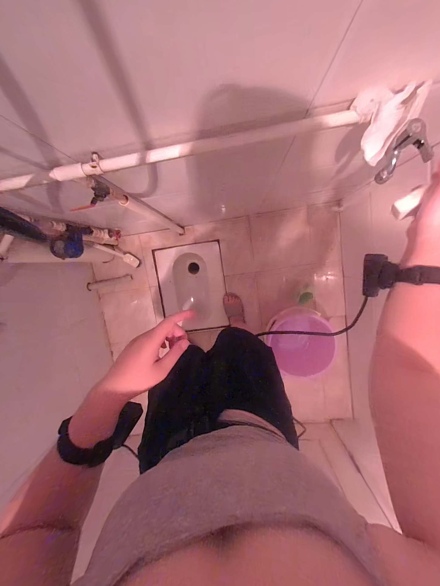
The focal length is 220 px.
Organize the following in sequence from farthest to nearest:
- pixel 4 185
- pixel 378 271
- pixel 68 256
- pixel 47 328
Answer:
pixel 47 328 → pixel 68 256 → pixel 4 185 → pixel 378 271

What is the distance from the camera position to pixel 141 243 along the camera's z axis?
134.7cm

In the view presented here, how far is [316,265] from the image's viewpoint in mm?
1341

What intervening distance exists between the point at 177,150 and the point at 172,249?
983 mm

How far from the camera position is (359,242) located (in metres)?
1.235

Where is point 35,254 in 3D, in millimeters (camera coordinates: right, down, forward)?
(-748, -156, 888)

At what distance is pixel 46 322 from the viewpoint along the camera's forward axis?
111.1cm

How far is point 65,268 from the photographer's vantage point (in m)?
1.109

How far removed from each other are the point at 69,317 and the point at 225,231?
1038mm

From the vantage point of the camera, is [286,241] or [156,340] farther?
[286,241]

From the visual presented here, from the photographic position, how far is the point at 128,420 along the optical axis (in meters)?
0.332

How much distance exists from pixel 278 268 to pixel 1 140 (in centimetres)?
123.1

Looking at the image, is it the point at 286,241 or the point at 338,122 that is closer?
the point at 338,122

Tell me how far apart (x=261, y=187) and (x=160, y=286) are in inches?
33.16

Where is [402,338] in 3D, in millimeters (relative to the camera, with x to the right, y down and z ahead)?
(257, 65, 308)

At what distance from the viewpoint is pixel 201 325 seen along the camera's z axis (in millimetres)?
1562

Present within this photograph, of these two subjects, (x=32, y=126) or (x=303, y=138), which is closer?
(x=32, y=126)

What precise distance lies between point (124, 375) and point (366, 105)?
0.569 metres

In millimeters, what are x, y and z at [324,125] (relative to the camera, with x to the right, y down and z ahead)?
(187, -301, 393)

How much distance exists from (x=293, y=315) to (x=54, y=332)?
4.271 ft

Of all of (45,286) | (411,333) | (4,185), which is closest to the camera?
(411,333)

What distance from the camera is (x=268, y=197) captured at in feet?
3.996

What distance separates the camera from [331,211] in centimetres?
121.8
